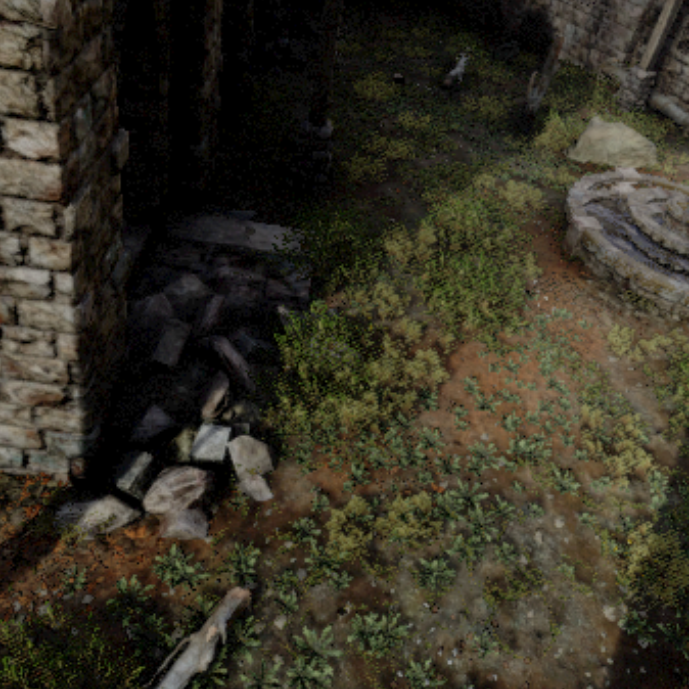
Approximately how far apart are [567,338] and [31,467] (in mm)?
7002

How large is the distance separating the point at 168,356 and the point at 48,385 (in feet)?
5.61

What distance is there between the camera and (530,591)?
6.77 metres

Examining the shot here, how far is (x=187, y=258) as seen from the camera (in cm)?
970

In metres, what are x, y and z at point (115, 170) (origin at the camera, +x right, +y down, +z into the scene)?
(-2.03, -1.58, 5.83)

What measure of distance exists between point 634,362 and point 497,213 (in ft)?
12.8

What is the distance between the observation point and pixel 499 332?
31.4 ft

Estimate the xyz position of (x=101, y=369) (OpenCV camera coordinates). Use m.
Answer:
(-2.36, 0.18, 6.72)

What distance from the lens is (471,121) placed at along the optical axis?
51.1ft

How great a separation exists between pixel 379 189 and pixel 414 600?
7879 mm

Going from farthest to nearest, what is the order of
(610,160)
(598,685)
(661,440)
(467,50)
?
(467,50), (610,160), (661,440), (598,685)

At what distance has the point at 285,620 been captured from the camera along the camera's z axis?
6.45 metres

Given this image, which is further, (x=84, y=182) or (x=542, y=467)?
(x=542, y=467)

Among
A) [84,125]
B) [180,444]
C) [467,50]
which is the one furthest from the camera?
[467,50]

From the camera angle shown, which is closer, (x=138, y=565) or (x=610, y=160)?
(x=138, y=565)

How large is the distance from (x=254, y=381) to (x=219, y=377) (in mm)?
481

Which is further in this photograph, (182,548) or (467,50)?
(467,50)

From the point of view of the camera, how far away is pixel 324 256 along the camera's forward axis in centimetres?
1008

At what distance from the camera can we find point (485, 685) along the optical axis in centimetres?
618

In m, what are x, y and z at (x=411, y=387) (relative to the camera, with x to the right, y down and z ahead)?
(0.90, 0.50, 8.58)

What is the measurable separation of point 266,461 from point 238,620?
1.61 meters

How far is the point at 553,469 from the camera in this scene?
7.86 m

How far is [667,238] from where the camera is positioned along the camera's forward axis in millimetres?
10667
